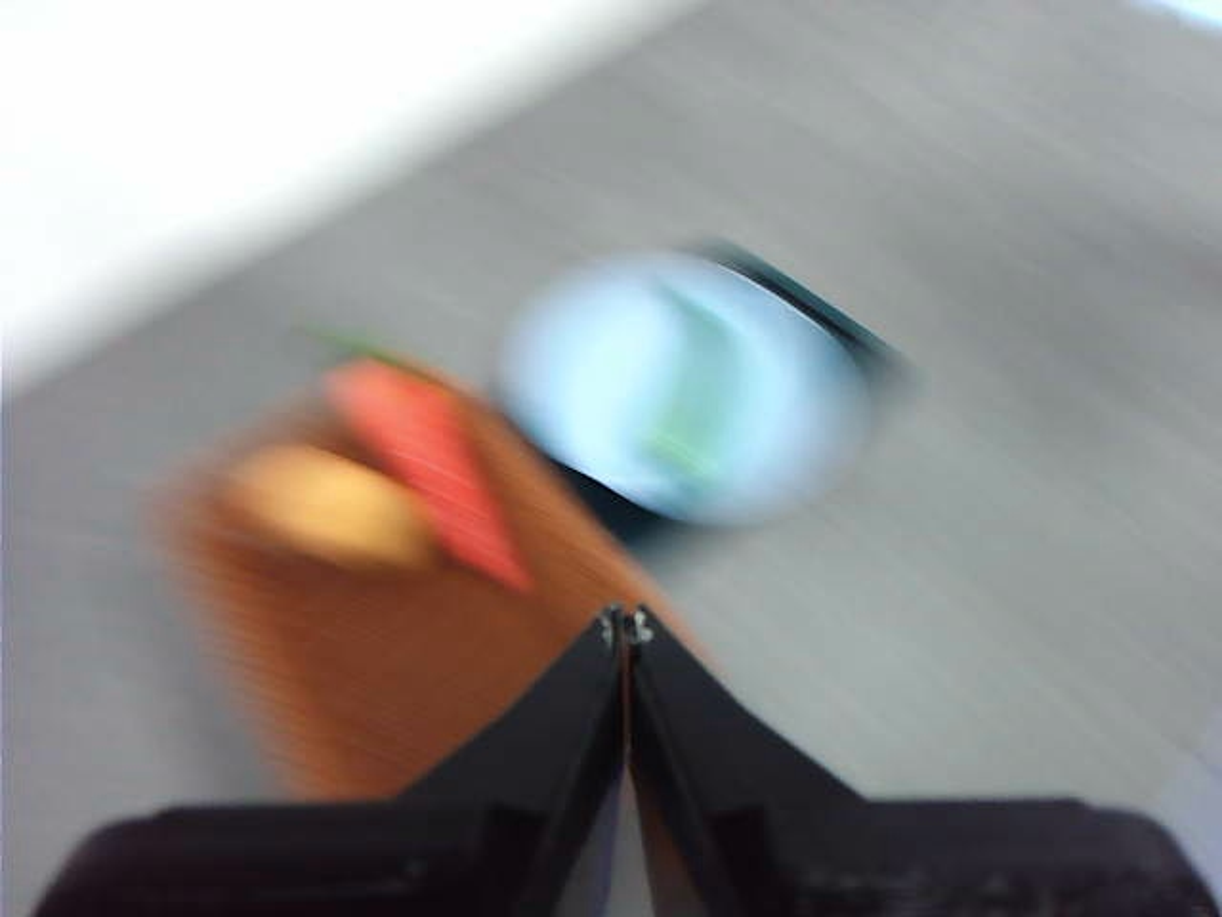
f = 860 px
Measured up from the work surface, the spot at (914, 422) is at 0.0cm.
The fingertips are 35.2cm off the work surface.
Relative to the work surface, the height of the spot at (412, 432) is 7.1cm.
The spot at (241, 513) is 4.9cm above the work surface.
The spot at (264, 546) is 3.0cm above the work surface.
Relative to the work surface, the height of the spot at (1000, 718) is 0.0cm.
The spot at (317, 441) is 5.7cm above the work surface.
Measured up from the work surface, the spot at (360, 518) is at 6.4cm.
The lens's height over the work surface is 46.8cm.
